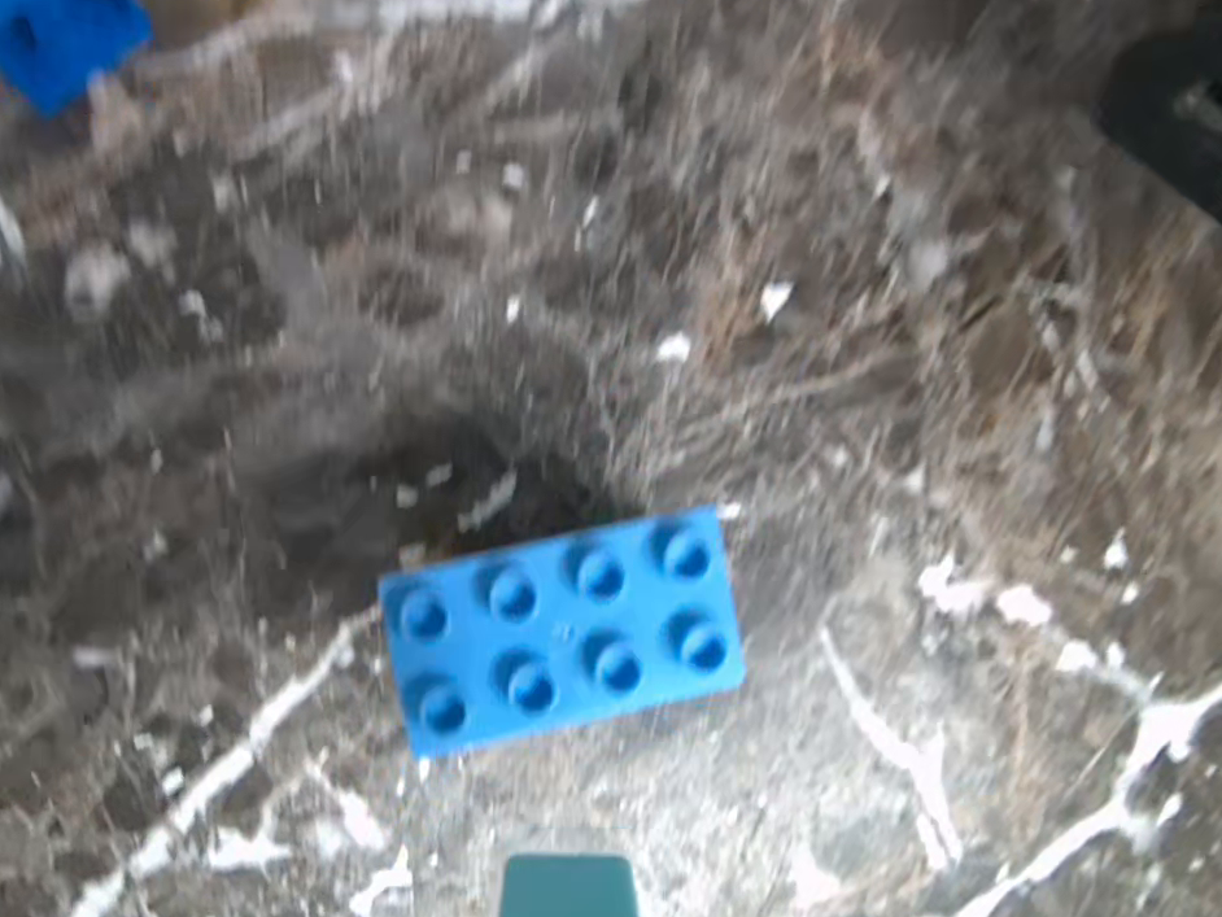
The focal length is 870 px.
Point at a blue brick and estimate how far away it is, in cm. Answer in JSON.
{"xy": [575, 629], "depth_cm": 15.8}
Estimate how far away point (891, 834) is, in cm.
23.0
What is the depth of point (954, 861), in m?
0.232
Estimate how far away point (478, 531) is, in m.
0.215
